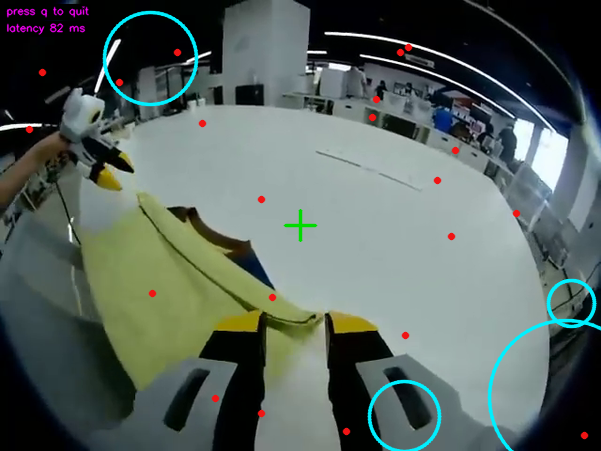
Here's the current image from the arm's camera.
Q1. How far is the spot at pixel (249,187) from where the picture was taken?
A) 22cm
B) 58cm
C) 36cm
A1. C

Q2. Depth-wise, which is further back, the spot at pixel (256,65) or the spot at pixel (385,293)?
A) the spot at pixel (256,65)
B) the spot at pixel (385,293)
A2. A

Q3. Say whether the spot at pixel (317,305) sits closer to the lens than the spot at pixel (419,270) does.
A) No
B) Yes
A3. B

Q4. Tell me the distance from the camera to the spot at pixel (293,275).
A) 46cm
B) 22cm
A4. B

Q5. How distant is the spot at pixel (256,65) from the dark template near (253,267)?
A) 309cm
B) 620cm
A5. A

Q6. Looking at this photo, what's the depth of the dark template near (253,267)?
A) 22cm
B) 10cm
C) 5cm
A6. A

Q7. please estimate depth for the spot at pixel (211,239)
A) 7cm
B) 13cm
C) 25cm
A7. C

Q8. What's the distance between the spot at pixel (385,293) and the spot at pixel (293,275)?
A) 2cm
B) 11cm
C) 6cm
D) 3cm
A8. B

